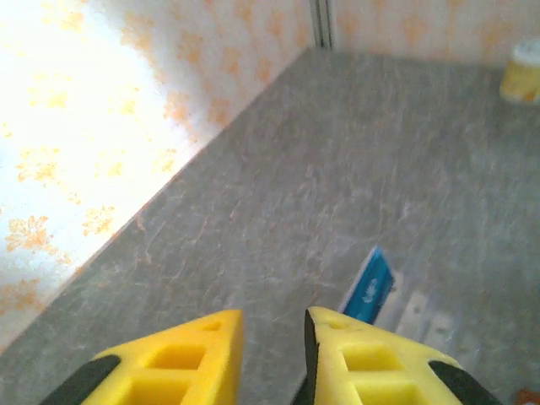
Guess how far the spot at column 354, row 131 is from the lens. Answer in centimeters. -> 55 cm
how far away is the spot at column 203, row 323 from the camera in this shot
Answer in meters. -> 0.08 m
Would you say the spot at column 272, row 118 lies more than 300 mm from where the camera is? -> yes
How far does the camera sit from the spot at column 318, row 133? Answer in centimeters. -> 57 cm
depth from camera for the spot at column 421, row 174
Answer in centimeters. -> 47 cm
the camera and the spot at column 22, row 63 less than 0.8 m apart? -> yes
